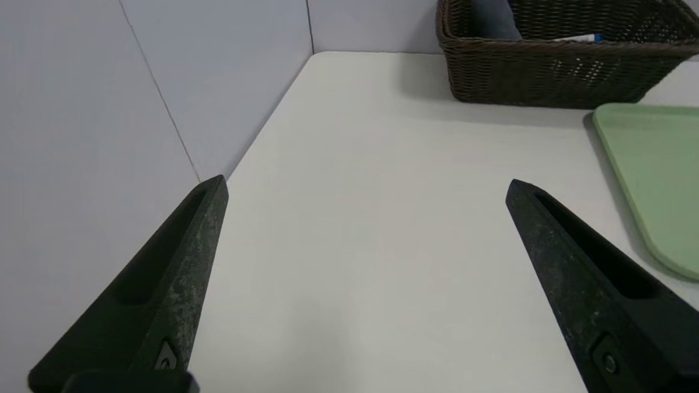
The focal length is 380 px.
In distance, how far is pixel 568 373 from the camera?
0.260 metres

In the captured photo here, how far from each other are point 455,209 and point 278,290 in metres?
0.191

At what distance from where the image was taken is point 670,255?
0.322 meters

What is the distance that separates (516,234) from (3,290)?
0.388m

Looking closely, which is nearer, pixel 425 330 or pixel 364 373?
pixel 364 373

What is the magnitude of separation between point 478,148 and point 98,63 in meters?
0.385

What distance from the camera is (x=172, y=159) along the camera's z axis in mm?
357

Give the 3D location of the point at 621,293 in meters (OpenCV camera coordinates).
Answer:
(0.058, 0.021, 0.081)

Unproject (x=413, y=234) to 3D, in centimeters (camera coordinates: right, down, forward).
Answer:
(6.1, 3.7, 36.2)

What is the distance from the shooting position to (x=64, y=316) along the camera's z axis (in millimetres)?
262

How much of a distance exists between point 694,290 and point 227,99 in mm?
477

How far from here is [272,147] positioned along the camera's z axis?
48.5 cm

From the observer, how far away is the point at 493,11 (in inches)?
20.91

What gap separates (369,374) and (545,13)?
56.7cm

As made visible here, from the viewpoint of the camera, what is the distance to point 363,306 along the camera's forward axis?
12.18 inches

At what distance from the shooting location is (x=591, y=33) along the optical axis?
56.3 cm

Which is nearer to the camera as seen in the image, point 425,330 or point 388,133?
point 425,330

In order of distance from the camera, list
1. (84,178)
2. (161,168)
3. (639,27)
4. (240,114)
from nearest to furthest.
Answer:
(84,178) < (161,168) < (240,114) < (639,27)

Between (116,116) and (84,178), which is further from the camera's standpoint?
(116,116)

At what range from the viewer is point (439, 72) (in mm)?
605

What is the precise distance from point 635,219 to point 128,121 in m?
0.457

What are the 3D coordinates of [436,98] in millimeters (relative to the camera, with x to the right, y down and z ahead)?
(125, -140, 545)

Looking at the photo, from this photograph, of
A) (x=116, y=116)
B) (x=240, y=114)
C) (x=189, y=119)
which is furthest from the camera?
(x=240, y=114)
